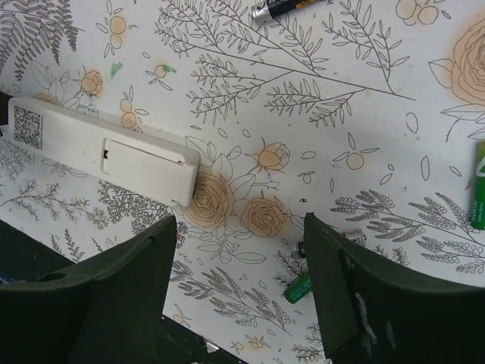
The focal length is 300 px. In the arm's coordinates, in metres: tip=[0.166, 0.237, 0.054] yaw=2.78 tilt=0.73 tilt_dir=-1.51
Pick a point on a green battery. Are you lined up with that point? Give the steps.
Green battery: pixel (300, 287)
Where the gripper would land if lowered vertically: (263, 202)
Error right in the picture ~ 0.027 m
Error up in the picture ~ -0.051 m
Picture right, in the arm's axes = (cos(yaw), sin(yaw)) = (cos(2.78), sin(2.78)) = (-0.935, 0.354)
Picture up, in the arm's axes = (-sin(yaw), cos(yaw)) = (-0.354, -0.935)
Move = error right * picture right + error up * picture up = 0.027 * (-0.935, 0.354) + (-0.051) * (-0.354, -0.935) = (-0.007, 0.057) m
New position = tip + move = (0.166, 0.237) + (-0.007, 0.057) = (0.159, 0.294) m
Distance to move = sqrt((-0.007)**2 + 0.057**2) = 0.057 m
Lined up (within 0.02 m)? 0.057 >= 0.02, so no
